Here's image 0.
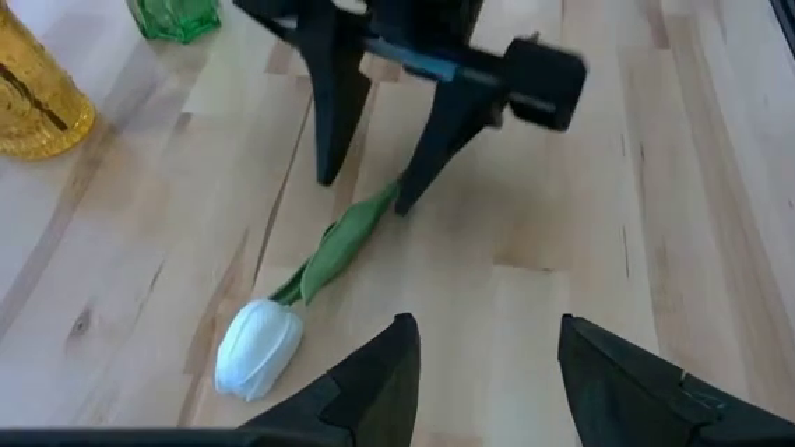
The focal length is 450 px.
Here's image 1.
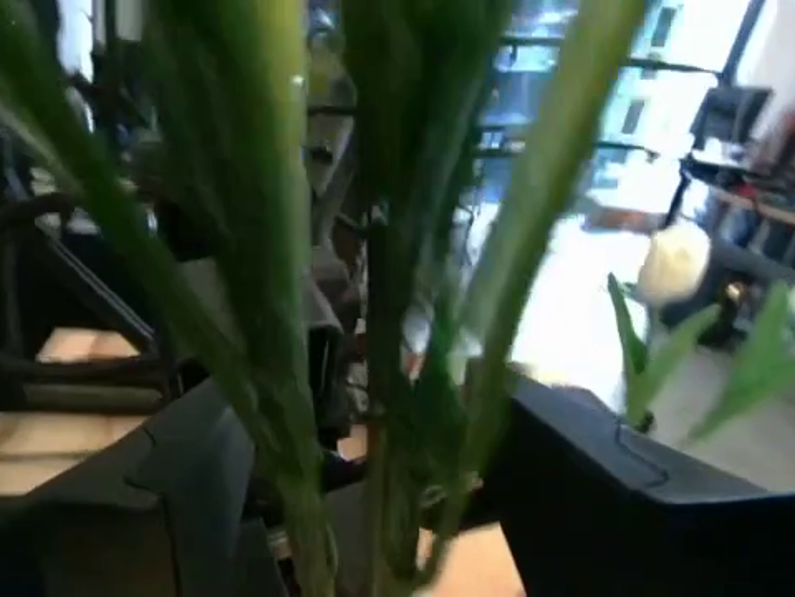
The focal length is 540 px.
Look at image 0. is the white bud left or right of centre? Left.
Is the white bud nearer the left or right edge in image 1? Right.
